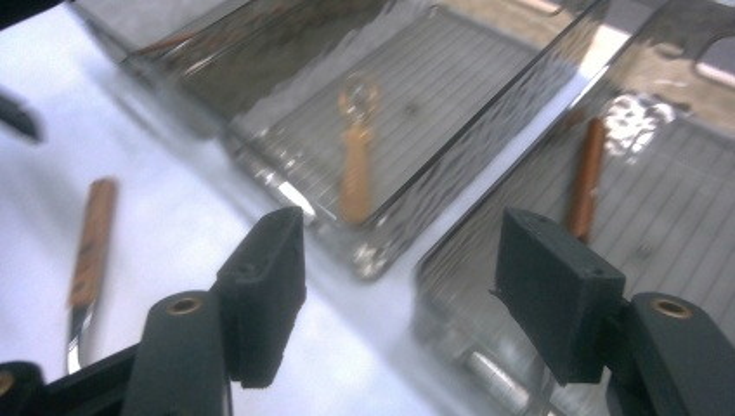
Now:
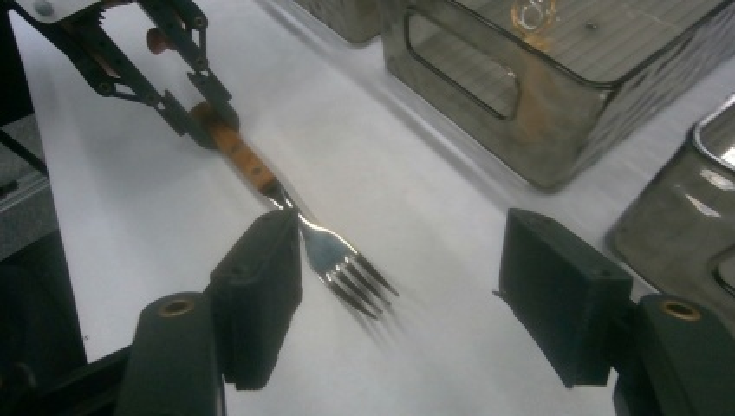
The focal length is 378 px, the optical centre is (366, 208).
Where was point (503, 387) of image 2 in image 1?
out of view
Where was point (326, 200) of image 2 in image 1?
hidden
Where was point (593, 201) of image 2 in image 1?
[405, 285]
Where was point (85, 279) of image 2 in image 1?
out of view
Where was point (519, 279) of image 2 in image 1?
on the gripper
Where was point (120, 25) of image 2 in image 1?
out of view
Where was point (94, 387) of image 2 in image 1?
on the gripper
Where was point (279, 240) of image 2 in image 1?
on the gripper
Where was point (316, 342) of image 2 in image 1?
out of view
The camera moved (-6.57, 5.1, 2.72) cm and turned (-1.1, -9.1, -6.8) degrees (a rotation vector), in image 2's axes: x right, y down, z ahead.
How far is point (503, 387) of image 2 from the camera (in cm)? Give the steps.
Same point in image 1: out of view, so can't triangulate
Depth: about 16.0 cm
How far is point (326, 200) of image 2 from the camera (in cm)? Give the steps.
Same point in image 1: hidden, so can't triangulate
Depth: about 22.1 cm
